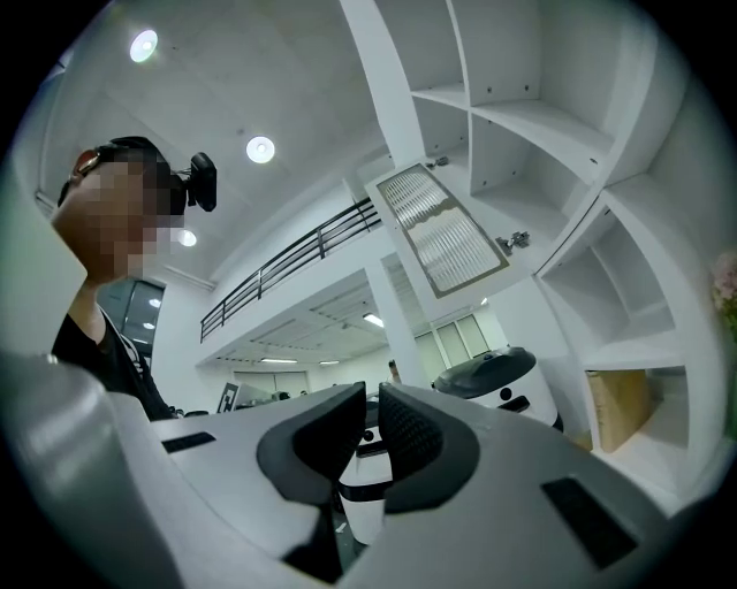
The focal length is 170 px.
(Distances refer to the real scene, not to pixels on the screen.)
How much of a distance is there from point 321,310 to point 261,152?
11.278ft

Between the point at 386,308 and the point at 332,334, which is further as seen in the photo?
the point at 332,334

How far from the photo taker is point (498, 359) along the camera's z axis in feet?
2.178

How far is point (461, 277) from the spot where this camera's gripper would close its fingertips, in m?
0.412

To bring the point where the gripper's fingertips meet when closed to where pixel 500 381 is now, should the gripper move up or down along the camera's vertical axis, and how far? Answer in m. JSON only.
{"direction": "down", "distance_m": 0.327}

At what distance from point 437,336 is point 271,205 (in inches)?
241.80

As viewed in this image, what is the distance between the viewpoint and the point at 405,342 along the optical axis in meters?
1.660

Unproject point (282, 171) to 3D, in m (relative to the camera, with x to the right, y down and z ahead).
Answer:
(-1.927, -2.717, 3.143)

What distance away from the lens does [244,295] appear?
11.468 ft

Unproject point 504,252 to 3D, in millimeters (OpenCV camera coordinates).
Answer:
(360, -112, 389)

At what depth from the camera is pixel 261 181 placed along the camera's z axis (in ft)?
10.360

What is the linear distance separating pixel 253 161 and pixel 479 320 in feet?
23.716

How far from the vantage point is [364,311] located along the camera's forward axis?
3789 millimetres

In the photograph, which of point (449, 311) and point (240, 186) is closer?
point (449, 311)

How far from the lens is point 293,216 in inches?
155.19

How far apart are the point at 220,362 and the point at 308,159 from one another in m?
6.431

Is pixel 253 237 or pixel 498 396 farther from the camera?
pixel 253 237

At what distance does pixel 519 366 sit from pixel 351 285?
211.2 centimetres

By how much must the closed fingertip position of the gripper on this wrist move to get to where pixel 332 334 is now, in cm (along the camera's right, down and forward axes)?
(-98.2, 99.2, 434.2)

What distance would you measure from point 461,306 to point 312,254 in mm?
2840

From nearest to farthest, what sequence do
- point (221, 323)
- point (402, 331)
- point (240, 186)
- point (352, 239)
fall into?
point (402, 331)
point (352, 239)
point (240, 186)
point (221, 323)

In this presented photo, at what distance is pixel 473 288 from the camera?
0.400 meters

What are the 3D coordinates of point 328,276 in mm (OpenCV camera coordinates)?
(-553, -241, 2297)

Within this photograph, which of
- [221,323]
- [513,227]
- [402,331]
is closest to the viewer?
[513,227]

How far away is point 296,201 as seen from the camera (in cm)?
372.2

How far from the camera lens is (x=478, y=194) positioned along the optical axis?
0.471 metres

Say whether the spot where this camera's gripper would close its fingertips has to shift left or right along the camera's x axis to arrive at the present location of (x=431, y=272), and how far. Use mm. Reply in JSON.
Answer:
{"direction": "right", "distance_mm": 176}
